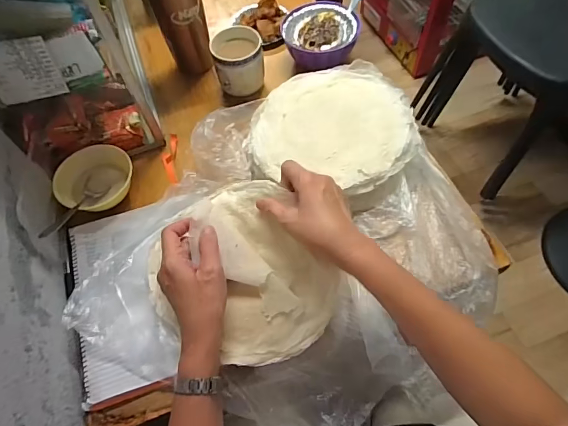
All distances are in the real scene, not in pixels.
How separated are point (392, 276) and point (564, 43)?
1.041 meters

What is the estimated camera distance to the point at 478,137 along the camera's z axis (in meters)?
1.433

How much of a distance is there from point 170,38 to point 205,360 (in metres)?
0.555

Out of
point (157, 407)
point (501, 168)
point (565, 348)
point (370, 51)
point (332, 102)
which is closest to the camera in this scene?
point (157, 407)

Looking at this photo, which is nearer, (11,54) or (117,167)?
(11,54)

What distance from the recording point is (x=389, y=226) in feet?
1.755

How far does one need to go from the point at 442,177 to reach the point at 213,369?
0.389 m

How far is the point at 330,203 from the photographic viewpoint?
41.5cm

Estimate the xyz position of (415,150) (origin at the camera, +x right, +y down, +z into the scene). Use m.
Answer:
(0.190, -0.090, 0.556)

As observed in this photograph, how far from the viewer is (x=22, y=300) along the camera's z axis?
0.419m

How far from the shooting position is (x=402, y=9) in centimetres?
167.8

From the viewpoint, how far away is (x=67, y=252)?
1.801ft

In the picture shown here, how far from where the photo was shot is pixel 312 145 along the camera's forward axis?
570 millimetres

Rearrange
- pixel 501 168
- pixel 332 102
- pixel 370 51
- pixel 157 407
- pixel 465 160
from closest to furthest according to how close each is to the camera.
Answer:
pixel 157 407 → pixel 332 102 → pixel 501 168 → pixel 465 160 → pixel 370 51

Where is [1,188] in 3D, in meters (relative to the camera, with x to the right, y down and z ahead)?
(-0.336, -0.029, 0.456)

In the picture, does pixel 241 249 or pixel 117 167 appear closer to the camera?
pixel 241 249

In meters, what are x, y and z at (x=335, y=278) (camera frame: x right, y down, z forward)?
(0.061, 0.077, 0.455)

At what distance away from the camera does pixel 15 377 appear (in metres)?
0.363

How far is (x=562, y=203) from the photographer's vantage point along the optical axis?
1347 mm

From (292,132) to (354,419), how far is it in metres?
0.397

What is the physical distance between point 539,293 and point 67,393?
130.6 cm

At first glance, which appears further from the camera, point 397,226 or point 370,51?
point 370,51

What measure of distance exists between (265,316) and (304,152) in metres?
0.242
